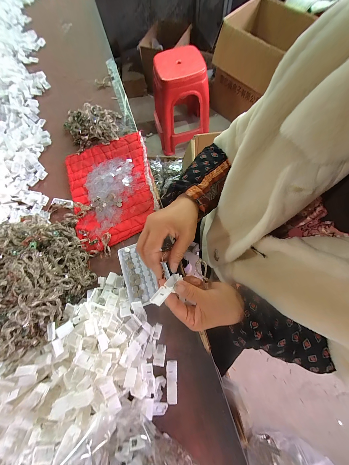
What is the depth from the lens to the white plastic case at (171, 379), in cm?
30.6
